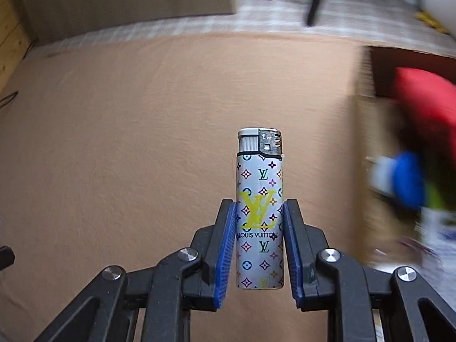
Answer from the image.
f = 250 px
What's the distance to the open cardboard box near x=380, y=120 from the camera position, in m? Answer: 0.224 meters
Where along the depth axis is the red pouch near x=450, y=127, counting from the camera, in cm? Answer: 12.9 centimeters
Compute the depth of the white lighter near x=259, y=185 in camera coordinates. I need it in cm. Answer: 10.9 centimeters
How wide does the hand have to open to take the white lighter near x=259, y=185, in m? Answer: 0.020 meters
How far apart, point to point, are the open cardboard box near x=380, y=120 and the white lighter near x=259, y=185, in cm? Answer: 16.8 centimeters
